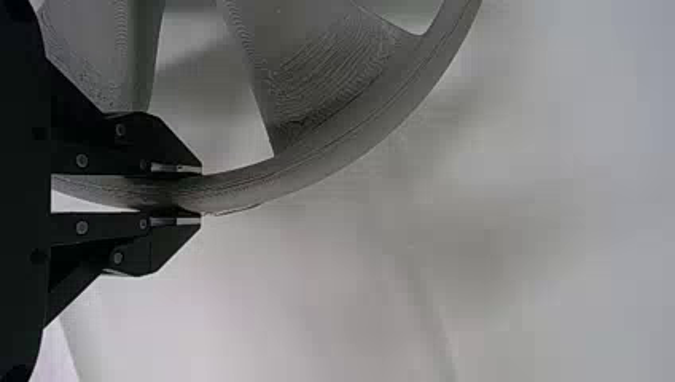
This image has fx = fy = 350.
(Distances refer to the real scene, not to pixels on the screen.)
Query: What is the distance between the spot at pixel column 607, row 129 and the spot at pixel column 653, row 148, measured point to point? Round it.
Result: About 4 cm apart.
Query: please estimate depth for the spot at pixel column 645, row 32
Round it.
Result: Close to 27 cm.
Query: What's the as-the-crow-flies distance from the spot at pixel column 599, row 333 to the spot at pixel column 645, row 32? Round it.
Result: approx 24 cm
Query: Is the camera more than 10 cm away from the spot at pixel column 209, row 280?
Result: Yes.
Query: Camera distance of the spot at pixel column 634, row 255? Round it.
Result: About 26 cm from the camera.
